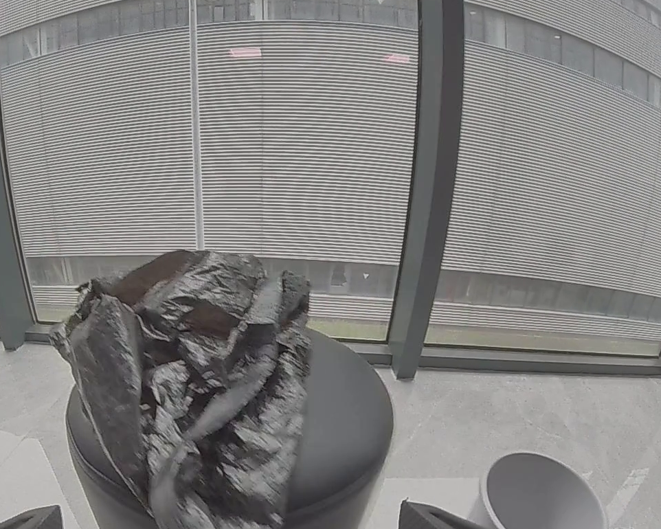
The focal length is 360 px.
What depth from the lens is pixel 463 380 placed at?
120.0 centimetres

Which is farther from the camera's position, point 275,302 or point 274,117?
point 274,117

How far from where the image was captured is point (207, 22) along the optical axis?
940 millimetres

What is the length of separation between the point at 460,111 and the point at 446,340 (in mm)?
753

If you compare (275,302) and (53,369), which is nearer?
(275,302)

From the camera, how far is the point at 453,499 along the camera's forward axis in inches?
27.94

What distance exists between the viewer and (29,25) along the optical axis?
833 millimetres

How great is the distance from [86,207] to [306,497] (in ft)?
3.94

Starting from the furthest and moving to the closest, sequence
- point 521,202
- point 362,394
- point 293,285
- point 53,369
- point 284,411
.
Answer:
point 521,202, point 53,369, point 293,285, point 362,394, point 284,411

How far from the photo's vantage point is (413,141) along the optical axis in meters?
1.11

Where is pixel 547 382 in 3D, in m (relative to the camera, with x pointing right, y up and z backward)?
(0.835, -0.396, -1.248)

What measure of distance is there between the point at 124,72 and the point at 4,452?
1.17 meters

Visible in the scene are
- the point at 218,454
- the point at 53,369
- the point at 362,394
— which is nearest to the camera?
the point at 218,454

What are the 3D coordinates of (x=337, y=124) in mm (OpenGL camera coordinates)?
(33, 415, -1072)

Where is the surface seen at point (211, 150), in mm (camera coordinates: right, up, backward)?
(-344, 357, -1047)

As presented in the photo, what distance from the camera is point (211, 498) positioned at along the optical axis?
18.0cm

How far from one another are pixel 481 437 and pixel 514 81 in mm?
1055

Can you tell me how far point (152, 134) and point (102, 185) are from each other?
240 mm

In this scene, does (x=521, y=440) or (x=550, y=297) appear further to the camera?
(x=550, y=297)

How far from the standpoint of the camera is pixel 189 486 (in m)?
0.17

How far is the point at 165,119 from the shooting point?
999 millimetres

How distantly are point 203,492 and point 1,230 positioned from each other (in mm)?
1335

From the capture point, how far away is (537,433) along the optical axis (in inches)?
37.98
